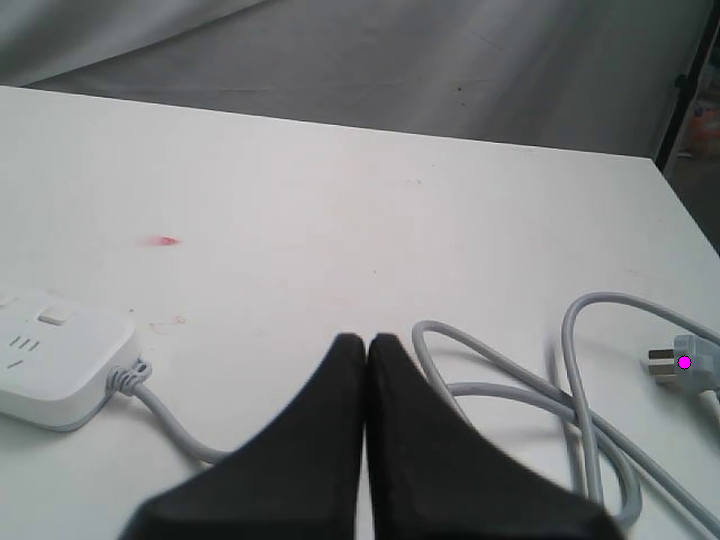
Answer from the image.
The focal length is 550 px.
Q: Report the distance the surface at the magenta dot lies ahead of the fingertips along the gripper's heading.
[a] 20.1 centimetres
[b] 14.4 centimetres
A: a
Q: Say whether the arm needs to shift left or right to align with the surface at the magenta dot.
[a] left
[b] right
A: b
